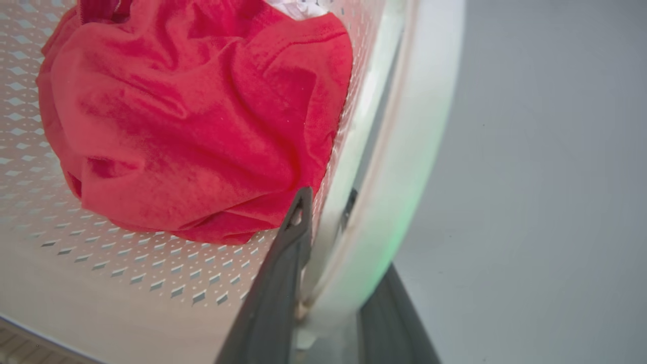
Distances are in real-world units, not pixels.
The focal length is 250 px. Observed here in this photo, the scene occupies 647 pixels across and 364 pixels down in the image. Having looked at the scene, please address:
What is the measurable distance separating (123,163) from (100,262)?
0.242 ft

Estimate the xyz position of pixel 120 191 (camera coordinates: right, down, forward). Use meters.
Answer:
(-0.141, 0.009, 0.170)

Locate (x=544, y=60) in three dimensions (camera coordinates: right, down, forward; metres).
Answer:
(0.285, -0.150, 0.305)

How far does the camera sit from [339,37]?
0.175m

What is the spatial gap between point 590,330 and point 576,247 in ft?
0.370

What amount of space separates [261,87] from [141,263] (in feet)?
0.520

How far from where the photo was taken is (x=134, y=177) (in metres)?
0.169

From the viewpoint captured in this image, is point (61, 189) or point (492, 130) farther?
point (492, 130)

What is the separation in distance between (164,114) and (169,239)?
0.100 m

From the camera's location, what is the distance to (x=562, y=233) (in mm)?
310

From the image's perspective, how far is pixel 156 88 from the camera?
175mm

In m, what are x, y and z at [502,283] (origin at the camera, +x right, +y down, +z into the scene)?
(0.231, 0.135, 0.310)

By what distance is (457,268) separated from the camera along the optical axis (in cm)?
31.5

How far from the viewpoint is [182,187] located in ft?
0.568

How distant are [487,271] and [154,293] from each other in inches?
14.18

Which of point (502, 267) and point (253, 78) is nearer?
point (253, 78)

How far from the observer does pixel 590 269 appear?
310 mm

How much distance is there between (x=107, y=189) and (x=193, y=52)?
0.118 m

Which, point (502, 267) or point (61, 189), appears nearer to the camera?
point (61, 189)

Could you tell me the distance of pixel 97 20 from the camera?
205 mm

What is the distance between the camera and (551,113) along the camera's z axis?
12.12 inches
